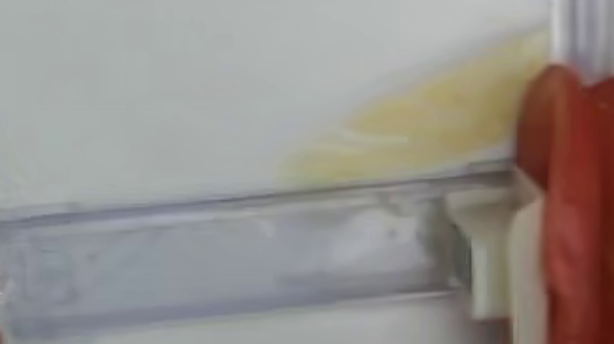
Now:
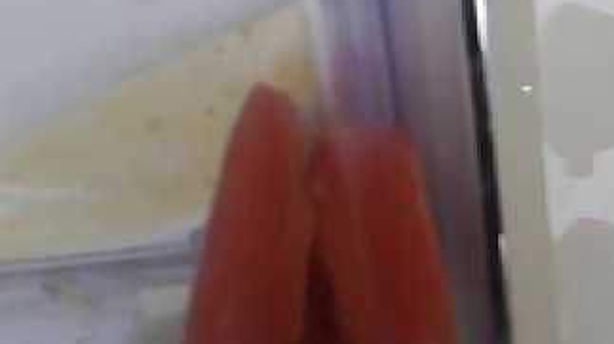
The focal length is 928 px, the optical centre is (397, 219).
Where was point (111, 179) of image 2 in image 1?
[425, 131]
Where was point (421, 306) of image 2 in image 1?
out of view
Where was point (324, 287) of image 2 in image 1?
[607, 151]
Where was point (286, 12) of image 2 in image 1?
[539, 35]
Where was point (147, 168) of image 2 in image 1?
[447, 124]
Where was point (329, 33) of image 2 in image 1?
[561, 47]
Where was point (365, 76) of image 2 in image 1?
[578, 72]
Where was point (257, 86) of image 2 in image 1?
[526, 73]
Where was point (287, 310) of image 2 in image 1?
[598, 156]
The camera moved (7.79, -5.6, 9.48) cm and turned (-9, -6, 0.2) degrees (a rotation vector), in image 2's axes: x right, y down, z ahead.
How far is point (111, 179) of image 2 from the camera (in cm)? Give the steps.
Same point in image 1: (425, 131)
Lens distortion: small
Corrected for the turn = (425, 131) rotated by (9, 6, -0.2) degrees = (525, -21)
Parallax in x = 525 - 111 = 414 px
Pixels from centre = 525 - 397 = 128 px
Depth = (focal length * move right - pixels from centre * move ahead) / parallax = (928 * 7.79 - 128 * 9.48) / 414 = (7229.12 - 1213.44) / 414 = 6015.68 / 414 = 14.5 cm
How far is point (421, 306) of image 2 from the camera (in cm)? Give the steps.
Same point in image 1: out of view, so can't triangulate
Estimated depth: about 9.3 cm
